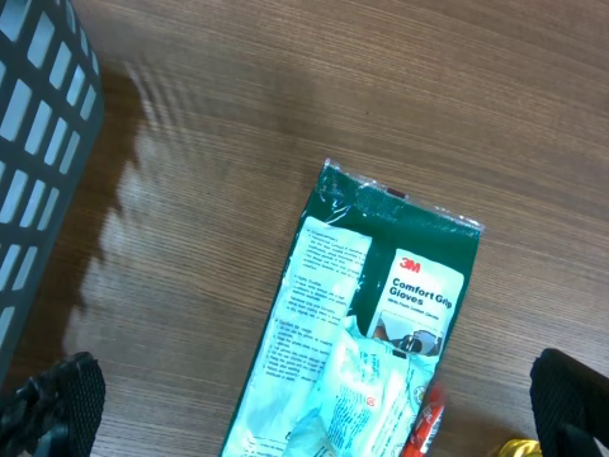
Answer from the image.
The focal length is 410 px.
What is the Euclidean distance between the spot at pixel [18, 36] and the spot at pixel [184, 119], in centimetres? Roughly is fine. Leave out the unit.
14
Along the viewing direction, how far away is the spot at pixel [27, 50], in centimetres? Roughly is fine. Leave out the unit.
18
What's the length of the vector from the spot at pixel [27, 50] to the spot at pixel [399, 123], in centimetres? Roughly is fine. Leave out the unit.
25
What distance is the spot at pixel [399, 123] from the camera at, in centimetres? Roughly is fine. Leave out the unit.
33
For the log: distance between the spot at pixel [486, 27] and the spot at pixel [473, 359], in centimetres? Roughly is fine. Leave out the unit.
28
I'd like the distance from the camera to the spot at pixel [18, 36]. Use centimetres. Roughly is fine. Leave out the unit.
18
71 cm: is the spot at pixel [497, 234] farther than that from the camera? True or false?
false
